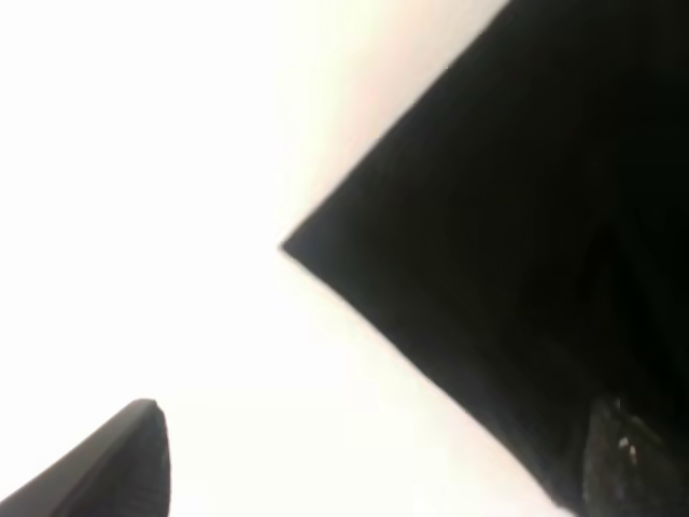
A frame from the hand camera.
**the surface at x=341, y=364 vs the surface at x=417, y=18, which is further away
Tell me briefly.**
The surface at x=341, y=364, it's more distant.

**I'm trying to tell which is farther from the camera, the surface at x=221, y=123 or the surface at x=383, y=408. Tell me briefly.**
The surface at x=383, y=408.

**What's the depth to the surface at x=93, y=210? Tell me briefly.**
Looks like 19.2 centimeters.

